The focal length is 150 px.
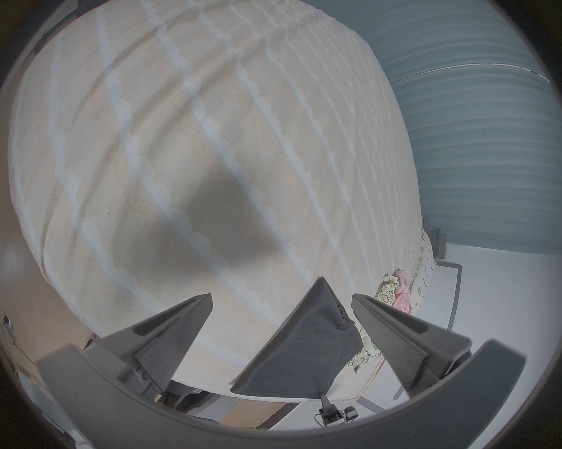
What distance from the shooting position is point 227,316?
0.490 feet

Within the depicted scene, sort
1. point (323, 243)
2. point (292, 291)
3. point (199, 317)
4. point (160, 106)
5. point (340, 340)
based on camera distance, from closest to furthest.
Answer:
point (199, 317), point (160, 106), point (292, 291), point (323, 243), point (340, 340)

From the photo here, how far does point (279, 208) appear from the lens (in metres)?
0.18

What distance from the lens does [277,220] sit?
179 millimetres

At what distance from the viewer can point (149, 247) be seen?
0.10 metres

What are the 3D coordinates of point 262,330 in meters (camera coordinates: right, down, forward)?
(-0.023, 0.141, 0.176)

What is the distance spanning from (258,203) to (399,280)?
0.61 m

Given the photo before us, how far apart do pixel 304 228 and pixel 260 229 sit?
0.07 meters

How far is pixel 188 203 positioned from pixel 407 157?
3.264 feet

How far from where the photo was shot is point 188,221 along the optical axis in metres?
0.12

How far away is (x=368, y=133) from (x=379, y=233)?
0.873 feet

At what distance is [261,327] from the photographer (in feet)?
0.57

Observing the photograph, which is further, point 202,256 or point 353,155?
point 353,155

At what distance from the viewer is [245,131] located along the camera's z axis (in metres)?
0.15

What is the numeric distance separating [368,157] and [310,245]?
26.9 cm

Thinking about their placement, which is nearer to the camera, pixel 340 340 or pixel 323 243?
pixel 323 243

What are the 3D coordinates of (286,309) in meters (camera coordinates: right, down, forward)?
(0.009, 0.120, 0.198)

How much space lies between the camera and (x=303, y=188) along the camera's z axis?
0.20 meters

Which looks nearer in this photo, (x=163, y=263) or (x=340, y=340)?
(x=163, y=263)

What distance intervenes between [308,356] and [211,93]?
40.6 centimetres

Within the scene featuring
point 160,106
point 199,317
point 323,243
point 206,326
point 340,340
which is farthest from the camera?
point 340,340

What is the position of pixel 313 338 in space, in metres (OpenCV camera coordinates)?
(0.056, 0.193, 0.216)

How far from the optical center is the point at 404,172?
0.57m
